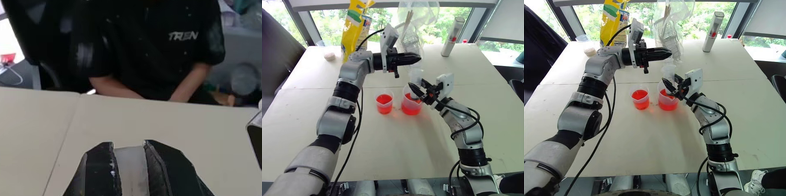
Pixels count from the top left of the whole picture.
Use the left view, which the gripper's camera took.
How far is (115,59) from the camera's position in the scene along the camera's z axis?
0.939 metres

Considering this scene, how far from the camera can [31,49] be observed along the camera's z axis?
104.3 centimetres

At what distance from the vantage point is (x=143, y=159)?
0.094 m

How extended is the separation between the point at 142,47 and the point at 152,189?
85.3cm

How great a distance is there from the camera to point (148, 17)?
911mm

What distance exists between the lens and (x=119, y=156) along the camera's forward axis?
0.310ft

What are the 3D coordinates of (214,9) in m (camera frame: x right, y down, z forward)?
(0.219, -0.232, 0.956)

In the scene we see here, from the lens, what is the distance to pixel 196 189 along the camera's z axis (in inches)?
2.85

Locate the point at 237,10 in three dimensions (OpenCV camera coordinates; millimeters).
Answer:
(459, -378, 1581)

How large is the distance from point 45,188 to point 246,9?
1.412m

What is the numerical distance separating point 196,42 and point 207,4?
0.100m

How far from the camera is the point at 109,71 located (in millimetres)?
937

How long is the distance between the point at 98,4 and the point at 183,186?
0.873 meters

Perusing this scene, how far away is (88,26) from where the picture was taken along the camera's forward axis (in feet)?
2.969
